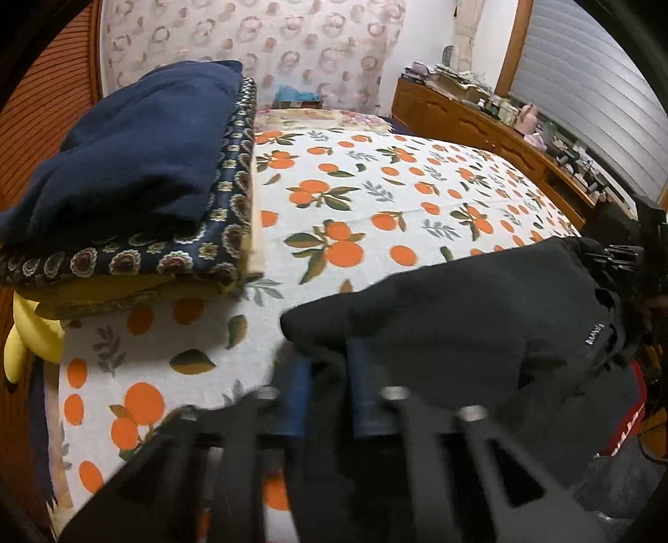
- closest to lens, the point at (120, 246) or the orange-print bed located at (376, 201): point at (120, 246)
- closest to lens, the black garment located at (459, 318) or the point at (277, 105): black garment located at (459, 318)
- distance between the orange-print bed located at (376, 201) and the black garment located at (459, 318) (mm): 129
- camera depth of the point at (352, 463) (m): 0.086
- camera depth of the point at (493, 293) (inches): 5.7
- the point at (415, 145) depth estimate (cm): 33.3
